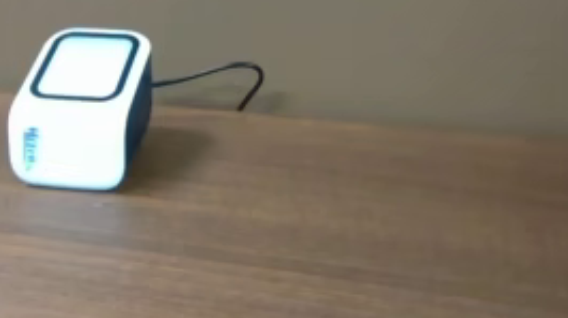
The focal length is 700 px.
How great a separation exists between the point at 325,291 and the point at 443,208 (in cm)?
13.6

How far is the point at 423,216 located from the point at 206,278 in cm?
16.7

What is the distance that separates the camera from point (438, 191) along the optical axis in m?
0.535

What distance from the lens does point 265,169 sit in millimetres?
553

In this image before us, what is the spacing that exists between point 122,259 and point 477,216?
249 millimetres

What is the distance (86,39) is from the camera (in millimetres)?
557

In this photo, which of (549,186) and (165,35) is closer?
(549,186)

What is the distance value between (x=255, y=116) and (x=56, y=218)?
9.03 inches

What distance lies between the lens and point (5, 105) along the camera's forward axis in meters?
0.651

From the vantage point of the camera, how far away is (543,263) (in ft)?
1.491

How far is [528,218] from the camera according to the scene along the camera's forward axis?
502 millimetres

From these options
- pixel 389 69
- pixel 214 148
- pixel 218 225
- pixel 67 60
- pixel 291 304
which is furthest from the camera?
pixel 389 69

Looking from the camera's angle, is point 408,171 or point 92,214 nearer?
point 92,214

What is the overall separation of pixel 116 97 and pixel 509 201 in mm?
301

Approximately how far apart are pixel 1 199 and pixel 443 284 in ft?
1.034

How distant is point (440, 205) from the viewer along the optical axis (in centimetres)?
51.5

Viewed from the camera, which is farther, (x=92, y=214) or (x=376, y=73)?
(x=376, y=73)

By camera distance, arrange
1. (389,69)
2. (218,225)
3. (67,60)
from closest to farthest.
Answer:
(218,225) < (67,60) < (389,69)

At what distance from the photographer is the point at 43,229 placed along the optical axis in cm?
46.7

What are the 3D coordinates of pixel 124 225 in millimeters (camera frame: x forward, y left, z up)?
(476, 110, -45)

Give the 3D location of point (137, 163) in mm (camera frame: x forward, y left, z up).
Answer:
(558, 119, -3)

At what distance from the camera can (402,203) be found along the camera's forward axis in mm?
513

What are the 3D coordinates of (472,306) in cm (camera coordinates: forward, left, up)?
(41.4, -11.0, -8.6)
